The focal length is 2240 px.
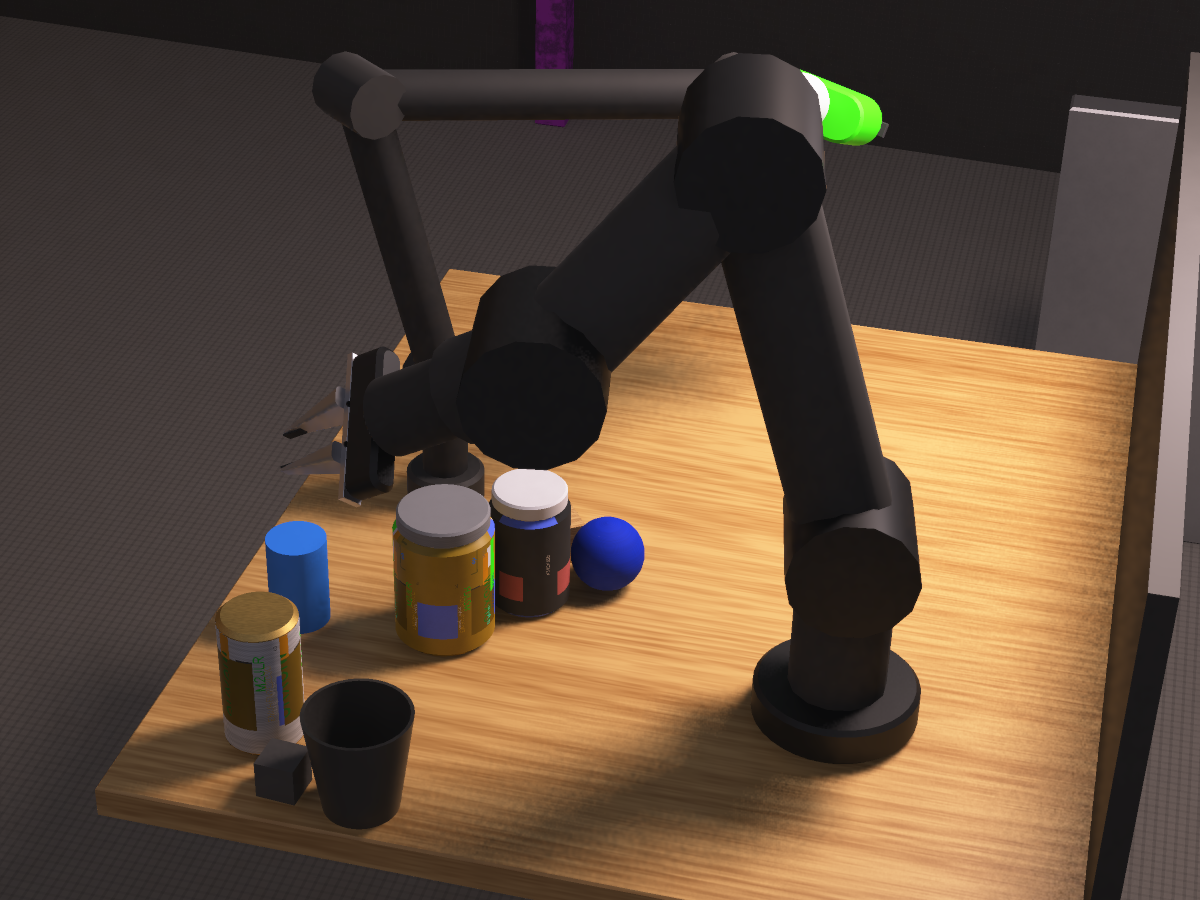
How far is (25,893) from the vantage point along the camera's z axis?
2806 mm

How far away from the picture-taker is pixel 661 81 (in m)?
1.934

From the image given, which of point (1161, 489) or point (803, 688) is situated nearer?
point (1161, 489)

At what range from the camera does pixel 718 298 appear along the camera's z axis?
418.2 centimetres

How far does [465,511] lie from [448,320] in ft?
0.709

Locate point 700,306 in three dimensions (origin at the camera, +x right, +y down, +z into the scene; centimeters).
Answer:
(11.1, -15.9, 248.8)

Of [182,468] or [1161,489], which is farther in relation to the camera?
[182,468]

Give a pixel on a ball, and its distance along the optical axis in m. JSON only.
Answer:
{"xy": [607, 553], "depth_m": 1.984}

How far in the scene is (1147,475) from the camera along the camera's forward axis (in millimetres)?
1715

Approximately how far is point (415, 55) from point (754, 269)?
11.512ft

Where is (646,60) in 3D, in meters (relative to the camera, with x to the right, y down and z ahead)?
(0.100, -0.841, 4.845)

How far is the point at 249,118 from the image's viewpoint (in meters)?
4.830

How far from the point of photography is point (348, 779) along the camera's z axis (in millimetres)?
1711

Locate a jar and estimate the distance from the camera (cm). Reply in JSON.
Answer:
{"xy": [531, 542], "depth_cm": 193.9}

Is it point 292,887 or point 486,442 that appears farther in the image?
point 292,887

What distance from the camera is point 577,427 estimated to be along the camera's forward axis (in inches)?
62.53

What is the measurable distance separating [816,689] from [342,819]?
39.6 cm

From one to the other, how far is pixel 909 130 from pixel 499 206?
0.910m

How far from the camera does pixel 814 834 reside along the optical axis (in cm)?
175.5
